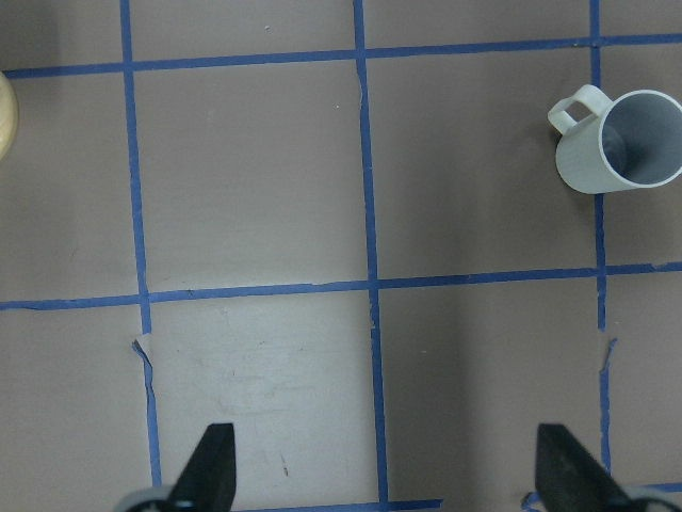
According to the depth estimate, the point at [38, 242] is 20 inches from the camera.
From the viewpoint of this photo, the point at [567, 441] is 5 inches away.
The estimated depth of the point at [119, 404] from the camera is 21 inches.
